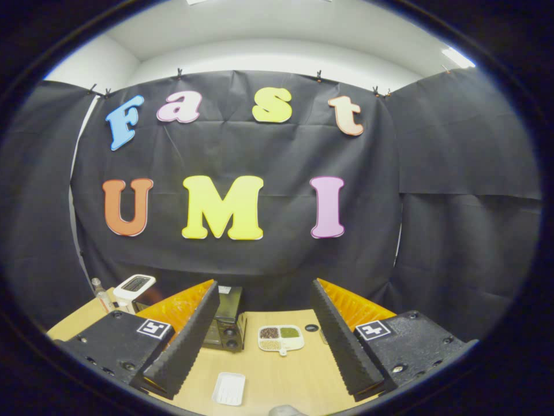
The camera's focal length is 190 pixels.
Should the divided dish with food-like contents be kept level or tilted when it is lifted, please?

Level

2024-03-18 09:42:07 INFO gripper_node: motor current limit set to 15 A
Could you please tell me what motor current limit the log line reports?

15 A

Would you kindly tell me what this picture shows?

A fisheye view shows a two-fingered gripper over a wooden table with a few household items, in front of a black curtain decorated with large colourful letters.

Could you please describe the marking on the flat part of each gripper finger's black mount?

Each mount has a square black-and-white marker on it.

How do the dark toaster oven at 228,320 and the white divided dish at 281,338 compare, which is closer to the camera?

The dark toaster oven.

